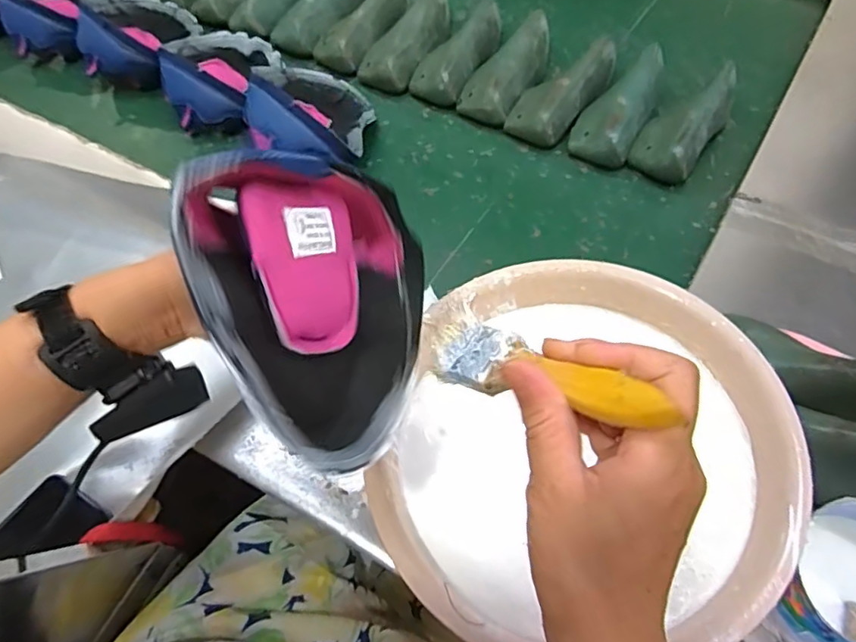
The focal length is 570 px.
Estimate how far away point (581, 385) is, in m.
0.255
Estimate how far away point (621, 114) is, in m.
0.722
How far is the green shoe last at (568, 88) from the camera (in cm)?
77.6
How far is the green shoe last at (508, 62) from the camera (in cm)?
80.1
